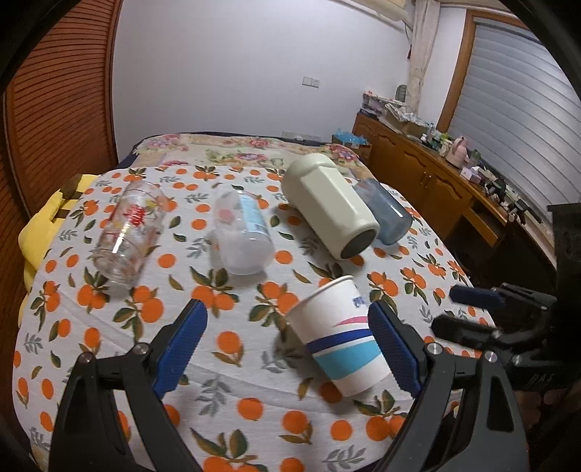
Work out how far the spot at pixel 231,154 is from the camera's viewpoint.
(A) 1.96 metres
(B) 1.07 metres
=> B
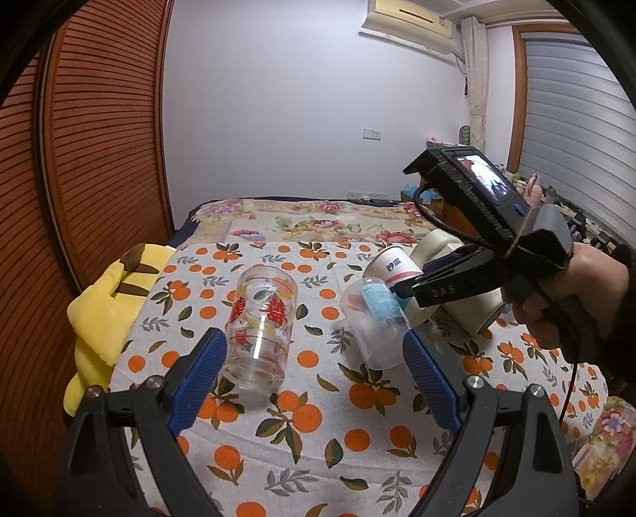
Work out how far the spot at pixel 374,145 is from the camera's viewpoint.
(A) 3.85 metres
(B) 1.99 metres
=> B
